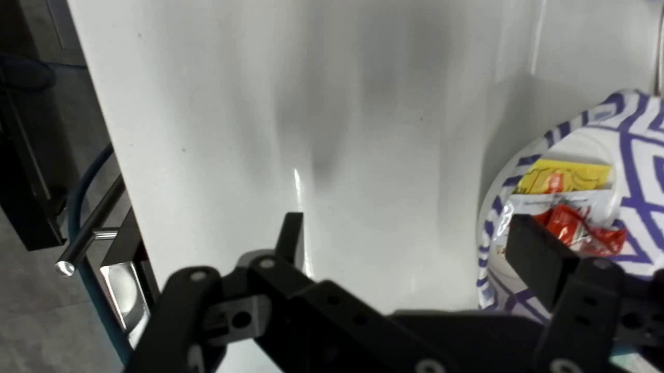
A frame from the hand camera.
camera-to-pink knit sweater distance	pink knit sweater not visible
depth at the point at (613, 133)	21 centimetres
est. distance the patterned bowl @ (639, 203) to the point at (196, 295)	26 centimetres
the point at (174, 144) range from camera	17 centimetres
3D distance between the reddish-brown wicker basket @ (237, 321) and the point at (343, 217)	not in the image
